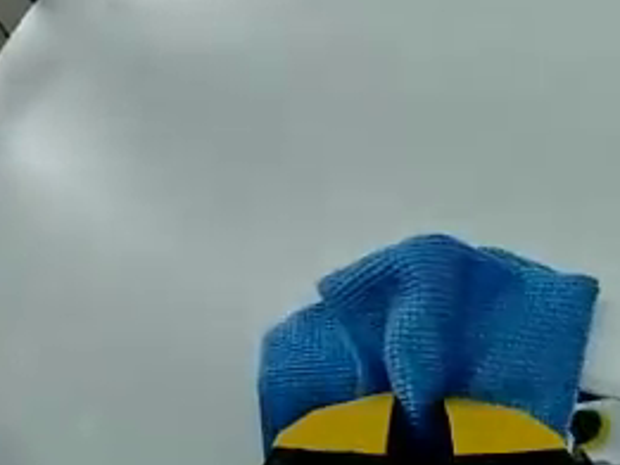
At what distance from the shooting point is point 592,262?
0.131 metres

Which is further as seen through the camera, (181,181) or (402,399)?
(181,181)

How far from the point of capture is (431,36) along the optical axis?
197mm

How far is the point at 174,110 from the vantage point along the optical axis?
26.5 centimetres

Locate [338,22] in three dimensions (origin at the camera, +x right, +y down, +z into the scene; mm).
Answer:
(12, -103, 230)

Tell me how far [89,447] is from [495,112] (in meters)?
0.227

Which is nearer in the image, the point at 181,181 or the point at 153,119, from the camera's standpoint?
the point at 181,181

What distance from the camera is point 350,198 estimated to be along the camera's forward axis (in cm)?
18.4

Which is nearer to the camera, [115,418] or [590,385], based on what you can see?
[590,385]

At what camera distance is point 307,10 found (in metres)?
0.246

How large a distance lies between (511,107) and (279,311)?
112 mm

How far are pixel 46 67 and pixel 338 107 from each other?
1.179 ft

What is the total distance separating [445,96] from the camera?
0.596 ft

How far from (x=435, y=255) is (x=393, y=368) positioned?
0.029 m

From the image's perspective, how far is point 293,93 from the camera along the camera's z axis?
22.3cm

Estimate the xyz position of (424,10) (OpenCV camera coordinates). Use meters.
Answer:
(0.050, -0.101, 0.206)

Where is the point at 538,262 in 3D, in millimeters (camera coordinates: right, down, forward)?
(68, 10, 139)

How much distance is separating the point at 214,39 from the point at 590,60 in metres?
0.209

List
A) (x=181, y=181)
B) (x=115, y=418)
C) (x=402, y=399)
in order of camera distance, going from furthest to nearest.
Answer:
1. (x=181, y=181)
2. (x=115, y=418)
3. (x=402, y=399)

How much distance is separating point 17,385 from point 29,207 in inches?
4.94

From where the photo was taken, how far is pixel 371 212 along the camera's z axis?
0.582 ft

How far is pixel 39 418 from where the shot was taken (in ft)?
0.741

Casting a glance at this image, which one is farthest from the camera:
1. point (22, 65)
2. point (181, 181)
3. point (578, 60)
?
point (22, 65)
